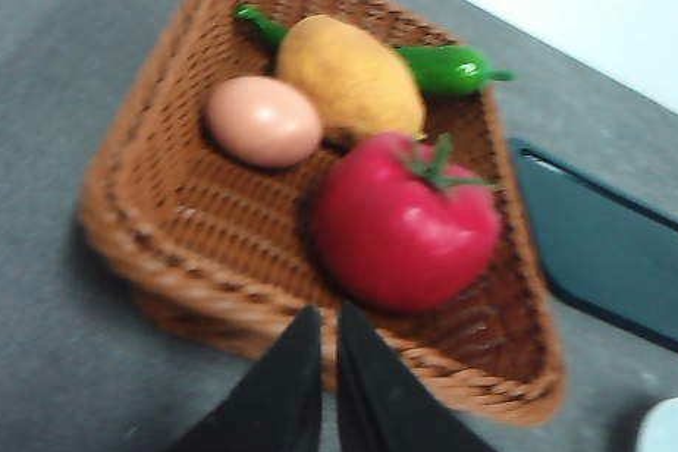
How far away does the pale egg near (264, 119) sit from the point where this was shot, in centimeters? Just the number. 31.8
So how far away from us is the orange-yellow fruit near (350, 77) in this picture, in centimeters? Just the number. 35.2
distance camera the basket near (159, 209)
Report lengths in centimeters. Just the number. 28.2
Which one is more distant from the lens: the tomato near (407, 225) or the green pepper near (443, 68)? green pepper
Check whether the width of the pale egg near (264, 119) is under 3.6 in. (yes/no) yes
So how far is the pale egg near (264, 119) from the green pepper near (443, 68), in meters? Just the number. 0.145
